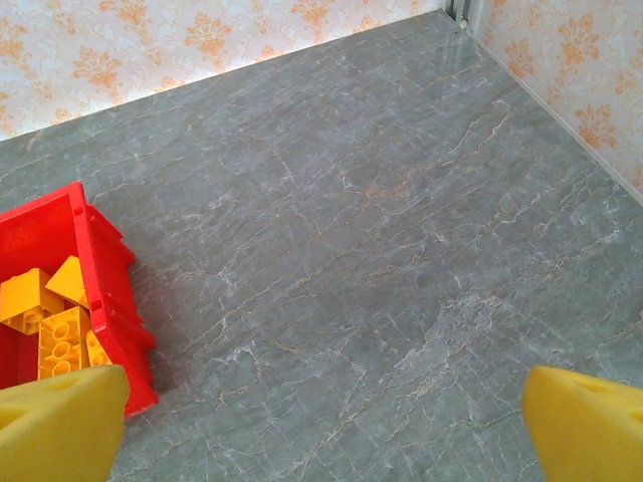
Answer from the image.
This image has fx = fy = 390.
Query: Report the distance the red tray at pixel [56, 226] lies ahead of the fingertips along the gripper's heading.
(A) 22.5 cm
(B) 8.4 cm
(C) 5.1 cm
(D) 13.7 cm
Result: A
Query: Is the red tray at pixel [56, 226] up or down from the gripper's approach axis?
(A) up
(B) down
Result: B
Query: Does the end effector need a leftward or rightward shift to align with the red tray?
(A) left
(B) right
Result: A
